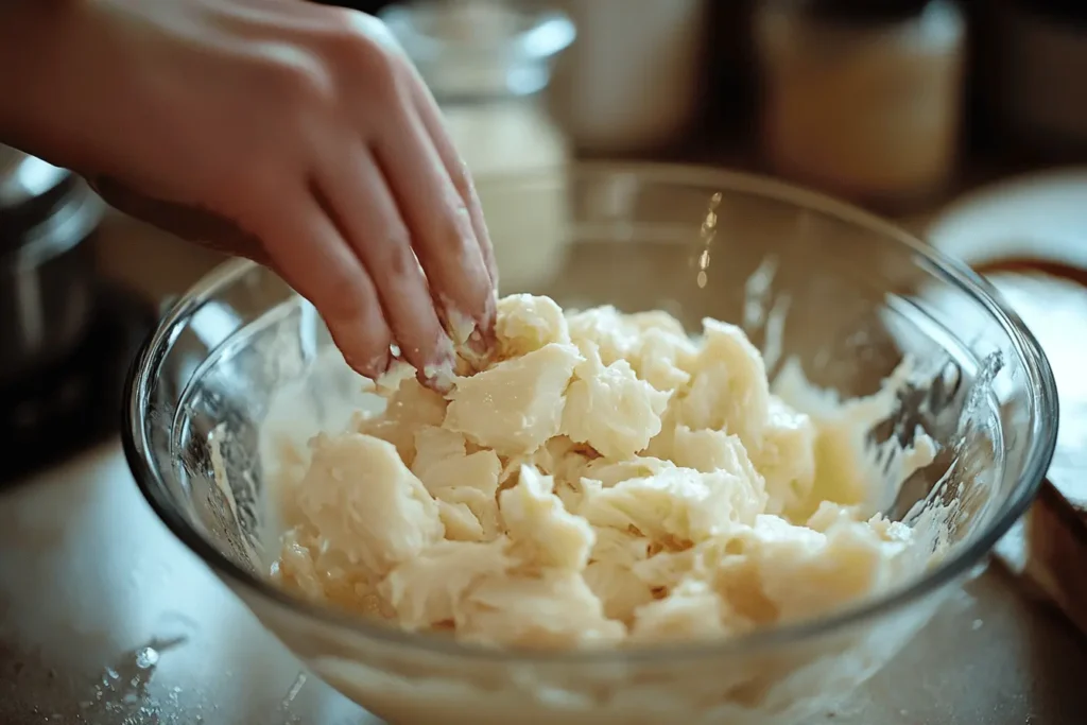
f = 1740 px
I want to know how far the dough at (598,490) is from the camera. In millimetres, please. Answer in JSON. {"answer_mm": 476}
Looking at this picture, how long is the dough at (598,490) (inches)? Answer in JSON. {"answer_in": 6.9}
